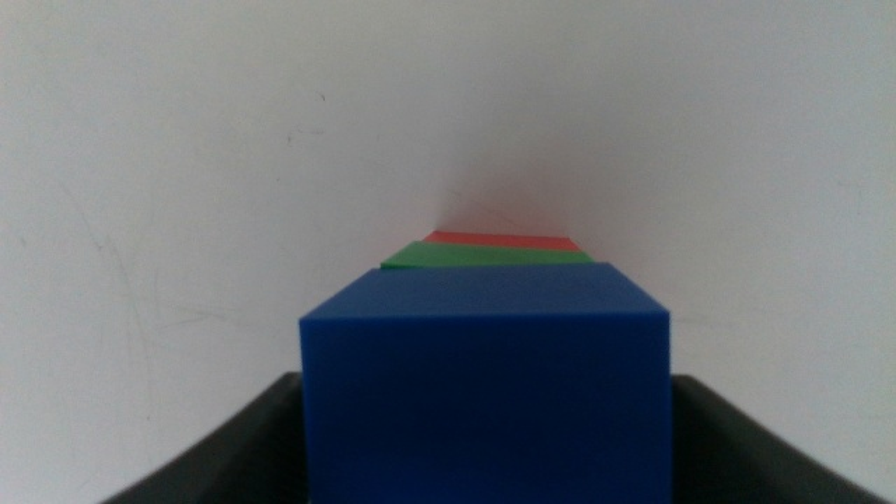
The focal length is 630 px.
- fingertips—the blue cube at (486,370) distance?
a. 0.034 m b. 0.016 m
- a
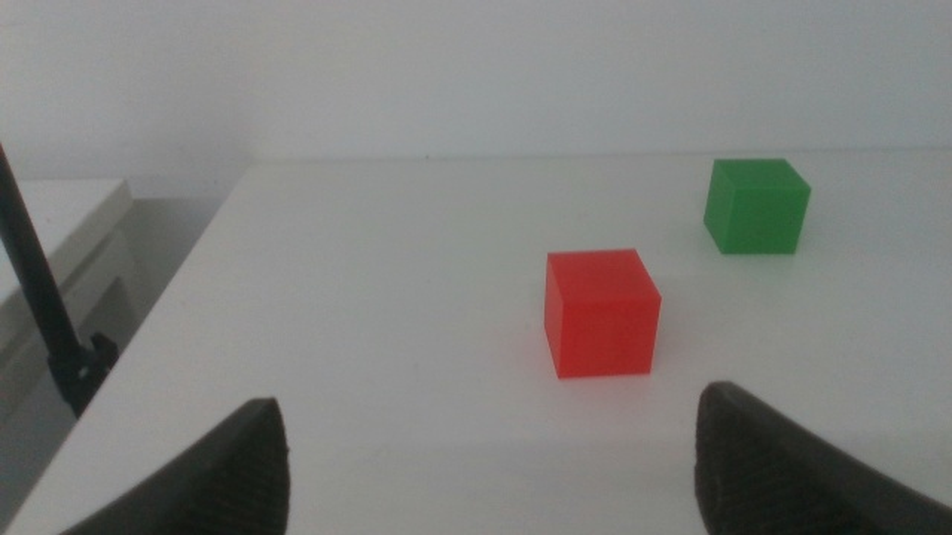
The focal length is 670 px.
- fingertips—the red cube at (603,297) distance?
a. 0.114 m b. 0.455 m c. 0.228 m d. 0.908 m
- c
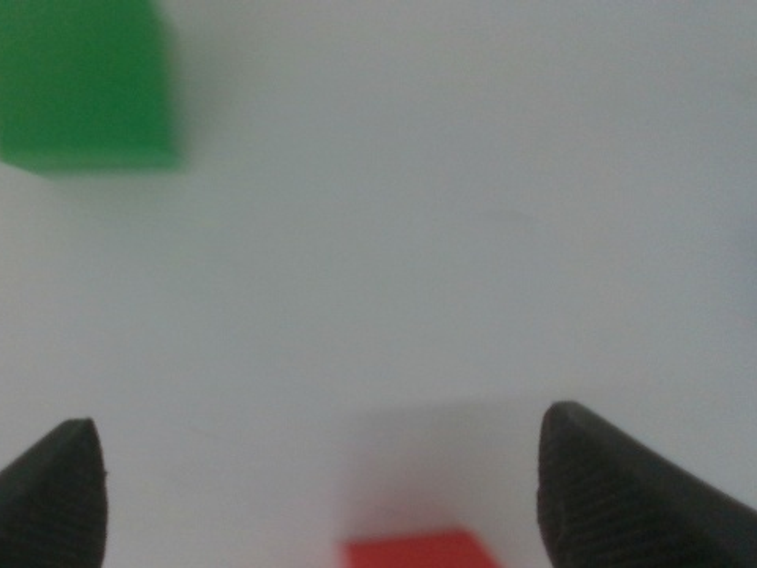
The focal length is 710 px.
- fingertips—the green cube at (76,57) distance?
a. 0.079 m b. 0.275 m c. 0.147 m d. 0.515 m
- c
